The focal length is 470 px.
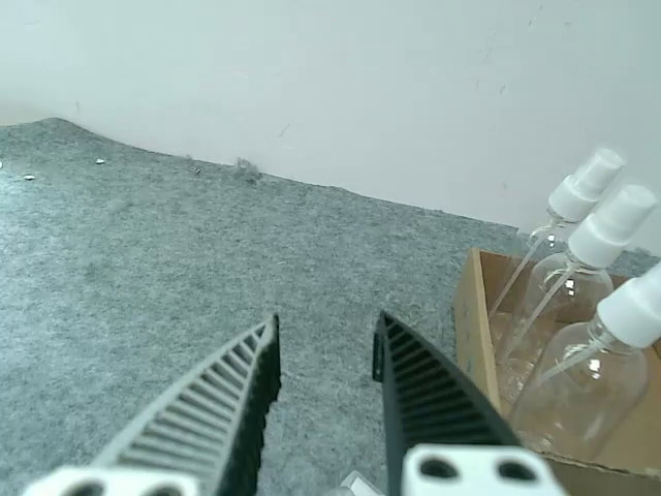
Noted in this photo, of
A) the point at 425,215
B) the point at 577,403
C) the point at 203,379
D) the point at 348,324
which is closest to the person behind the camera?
the point at 203,379

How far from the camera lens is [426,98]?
0.52 metres

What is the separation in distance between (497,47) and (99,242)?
435 millimetres

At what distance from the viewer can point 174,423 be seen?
0.286ft

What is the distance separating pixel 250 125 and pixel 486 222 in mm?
321

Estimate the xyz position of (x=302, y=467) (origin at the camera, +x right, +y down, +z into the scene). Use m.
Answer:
(-0.018, 0.143, 0.309)

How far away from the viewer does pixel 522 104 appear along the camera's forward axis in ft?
1.62

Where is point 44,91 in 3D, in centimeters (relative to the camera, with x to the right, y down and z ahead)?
(-38.4, -21.7, 63.2)

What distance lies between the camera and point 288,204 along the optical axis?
1.765 ft

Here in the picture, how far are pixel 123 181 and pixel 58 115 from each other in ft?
0.67

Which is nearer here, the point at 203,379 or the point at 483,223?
the point at 203,379

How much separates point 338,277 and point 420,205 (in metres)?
0.20

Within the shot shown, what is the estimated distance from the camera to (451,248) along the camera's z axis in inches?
20.38

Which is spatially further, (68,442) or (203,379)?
(68,442)

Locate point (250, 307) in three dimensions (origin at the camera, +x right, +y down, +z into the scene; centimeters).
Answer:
(-6.8, 4.8, 40.4)

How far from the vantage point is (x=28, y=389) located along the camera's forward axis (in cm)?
32.3

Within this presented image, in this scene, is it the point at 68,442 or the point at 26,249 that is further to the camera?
the point at 26,249

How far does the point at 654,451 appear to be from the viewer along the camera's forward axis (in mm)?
340

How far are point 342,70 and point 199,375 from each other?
483 millimetres

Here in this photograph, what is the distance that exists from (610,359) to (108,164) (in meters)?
0.54

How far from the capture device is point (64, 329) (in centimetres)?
36.5

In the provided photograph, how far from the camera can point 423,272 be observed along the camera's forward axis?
479 mm

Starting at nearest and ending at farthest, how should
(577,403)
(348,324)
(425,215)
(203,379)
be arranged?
(203,379), (577,403), (348,324), (425,215)
